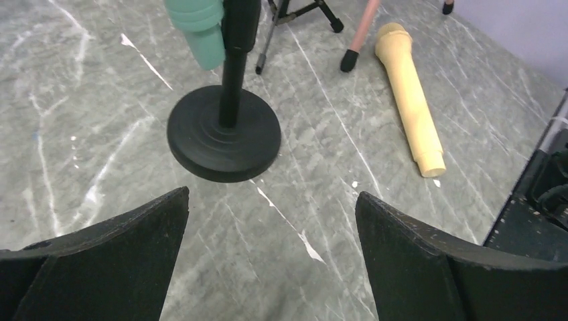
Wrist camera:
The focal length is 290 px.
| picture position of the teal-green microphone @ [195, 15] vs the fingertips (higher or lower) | Higher. |
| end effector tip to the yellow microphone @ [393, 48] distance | 33.2 centimeters. |
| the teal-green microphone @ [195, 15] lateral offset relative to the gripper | Left by 4.4 centimeters. |
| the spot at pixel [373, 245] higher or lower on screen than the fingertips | Lower. |
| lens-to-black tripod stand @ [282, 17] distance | 39.6 centimeters. |
